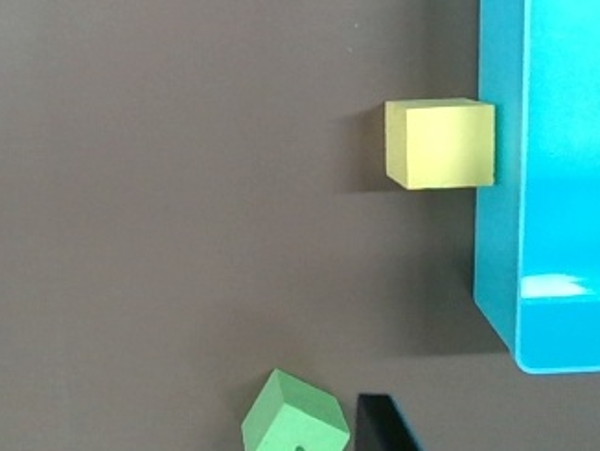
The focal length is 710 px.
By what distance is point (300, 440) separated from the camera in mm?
572

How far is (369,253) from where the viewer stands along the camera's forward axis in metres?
0.60

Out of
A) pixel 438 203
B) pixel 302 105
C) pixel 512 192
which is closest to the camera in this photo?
pixel 512 192

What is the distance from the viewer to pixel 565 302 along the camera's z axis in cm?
63.5

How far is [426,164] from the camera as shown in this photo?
52.8 cm

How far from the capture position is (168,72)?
542mm

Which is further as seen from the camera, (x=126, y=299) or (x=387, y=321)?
(x=387, y=321)

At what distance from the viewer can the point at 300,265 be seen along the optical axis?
1.965 ft

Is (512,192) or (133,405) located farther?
(133,405)

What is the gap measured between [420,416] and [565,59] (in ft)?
1.05

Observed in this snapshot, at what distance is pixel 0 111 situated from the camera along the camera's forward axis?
52.9cm

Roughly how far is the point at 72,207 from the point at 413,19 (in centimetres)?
30.8

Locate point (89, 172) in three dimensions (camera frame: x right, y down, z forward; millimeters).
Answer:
(-168, -42, 552)

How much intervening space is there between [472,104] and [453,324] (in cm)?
19.6

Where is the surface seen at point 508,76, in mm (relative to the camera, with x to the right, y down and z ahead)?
(143, -104, 509)

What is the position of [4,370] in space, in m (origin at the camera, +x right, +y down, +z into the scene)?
(-0.248, 0.123, 0.585)

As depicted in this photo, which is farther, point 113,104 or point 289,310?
point 289,310

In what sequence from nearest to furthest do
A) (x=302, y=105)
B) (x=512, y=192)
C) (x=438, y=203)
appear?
(x=512, y=192) → (x=302, y=105) → (x=438, y=203)

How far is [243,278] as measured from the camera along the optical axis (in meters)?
0.59

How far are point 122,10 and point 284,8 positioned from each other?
0.412ft

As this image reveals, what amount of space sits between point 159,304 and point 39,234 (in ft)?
0.37

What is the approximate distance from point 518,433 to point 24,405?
0.42m

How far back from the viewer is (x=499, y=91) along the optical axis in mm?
533
